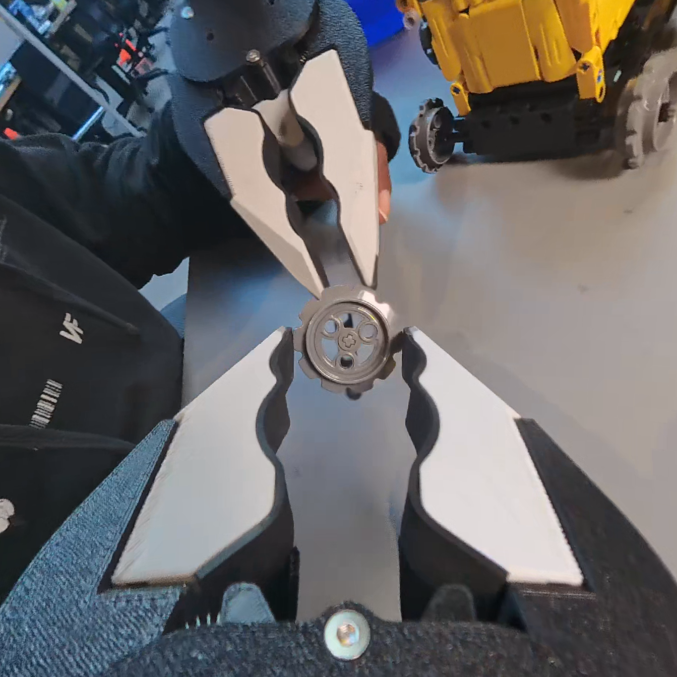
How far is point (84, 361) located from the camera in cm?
28.6

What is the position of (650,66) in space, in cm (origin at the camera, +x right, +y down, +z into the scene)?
(12.5, -10.7, 16.8)

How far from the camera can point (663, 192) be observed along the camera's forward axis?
18.1cm

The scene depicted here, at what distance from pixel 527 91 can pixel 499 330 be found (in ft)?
0.398

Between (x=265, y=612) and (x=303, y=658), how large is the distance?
10 millimetres

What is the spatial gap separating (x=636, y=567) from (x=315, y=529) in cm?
16.5

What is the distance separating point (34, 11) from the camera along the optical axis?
391.6 centimetres

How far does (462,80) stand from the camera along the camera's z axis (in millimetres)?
227

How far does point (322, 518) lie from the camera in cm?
20.0

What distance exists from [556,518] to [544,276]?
15.3cm

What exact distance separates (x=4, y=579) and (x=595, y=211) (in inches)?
13.49

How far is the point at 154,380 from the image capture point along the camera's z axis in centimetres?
31.6

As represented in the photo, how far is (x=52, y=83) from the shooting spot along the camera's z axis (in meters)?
2.978

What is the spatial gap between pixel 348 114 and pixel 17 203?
29.0 cm

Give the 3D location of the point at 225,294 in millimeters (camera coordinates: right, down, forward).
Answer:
(-98, -35, 360)

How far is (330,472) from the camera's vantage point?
0.691 ft

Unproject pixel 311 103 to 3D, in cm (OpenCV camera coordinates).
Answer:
(-1.1, -10.0, 18.5)

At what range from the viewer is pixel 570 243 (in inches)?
7.68
